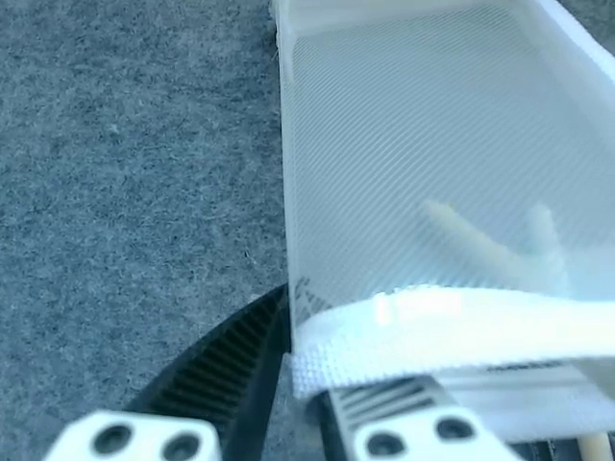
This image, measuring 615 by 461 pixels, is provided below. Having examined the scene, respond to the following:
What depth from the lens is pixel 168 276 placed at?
22.6 cm

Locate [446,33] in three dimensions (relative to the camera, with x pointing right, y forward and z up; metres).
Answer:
(0.070, 0.220, 0.099)

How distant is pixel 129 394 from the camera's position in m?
0.22

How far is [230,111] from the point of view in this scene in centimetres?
23.6

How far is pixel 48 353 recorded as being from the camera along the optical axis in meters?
0.23

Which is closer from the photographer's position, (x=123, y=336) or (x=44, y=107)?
(x=123, y=336)

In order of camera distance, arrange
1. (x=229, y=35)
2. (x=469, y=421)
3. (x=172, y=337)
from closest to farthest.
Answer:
1. (x=469, y=421)
2. (x=172, y=337)
3. (x=229, y=35)

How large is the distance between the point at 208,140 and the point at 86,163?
6.9 cm

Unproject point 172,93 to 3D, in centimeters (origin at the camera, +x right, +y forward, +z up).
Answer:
(-7.5, 24.1, 7.5)

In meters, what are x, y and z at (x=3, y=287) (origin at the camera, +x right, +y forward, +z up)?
(-0.164, 0.234, -0.031)

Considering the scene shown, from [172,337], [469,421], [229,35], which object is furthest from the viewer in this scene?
[229,35]

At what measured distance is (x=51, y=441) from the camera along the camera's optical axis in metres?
0.22

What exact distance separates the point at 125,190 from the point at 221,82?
79mm

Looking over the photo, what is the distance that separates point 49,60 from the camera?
25.2 cm

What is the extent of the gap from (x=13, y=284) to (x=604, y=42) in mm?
336

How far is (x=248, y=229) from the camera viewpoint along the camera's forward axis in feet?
0.74

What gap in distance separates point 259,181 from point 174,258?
2.37 inches

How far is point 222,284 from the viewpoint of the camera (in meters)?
0.22

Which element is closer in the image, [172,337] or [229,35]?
[172,337]

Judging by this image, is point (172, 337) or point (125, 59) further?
point (125, 59)

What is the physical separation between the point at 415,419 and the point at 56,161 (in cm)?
24.1

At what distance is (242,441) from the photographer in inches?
3.39

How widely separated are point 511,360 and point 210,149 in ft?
0.60
